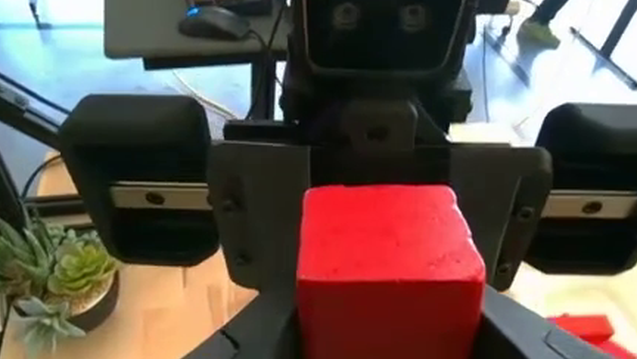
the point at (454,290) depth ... 0.07 metres
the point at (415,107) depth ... 0.15 metres
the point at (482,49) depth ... 3.12 metres
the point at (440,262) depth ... 0.07 metres
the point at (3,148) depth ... 0.73 metres
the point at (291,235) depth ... 0.14 metres
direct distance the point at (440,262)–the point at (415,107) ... 0.08 metres
